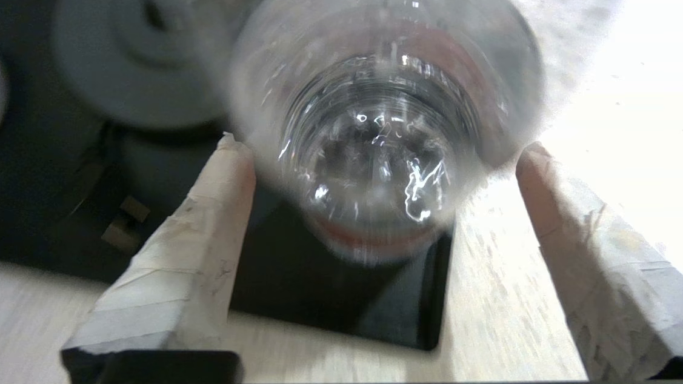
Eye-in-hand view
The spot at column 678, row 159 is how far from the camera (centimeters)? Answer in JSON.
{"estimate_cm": 18.6}
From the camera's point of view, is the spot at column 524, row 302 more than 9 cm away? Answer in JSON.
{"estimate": true}
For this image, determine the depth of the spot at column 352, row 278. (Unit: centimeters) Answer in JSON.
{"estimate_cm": 18.4}
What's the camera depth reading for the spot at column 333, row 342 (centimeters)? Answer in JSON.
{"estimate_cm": 18.1}
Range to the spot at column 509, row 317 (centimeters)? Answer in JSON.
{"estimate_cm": 17.7}
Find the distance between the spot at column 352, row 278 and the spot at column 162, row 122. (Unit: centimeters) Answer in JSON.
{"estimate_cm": 11.8}
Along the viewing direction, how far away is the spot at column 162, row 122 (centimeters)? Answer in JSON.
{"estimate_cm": 18.9}
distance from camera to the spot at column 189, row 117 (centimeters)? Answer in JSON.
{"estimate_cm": 18.8}
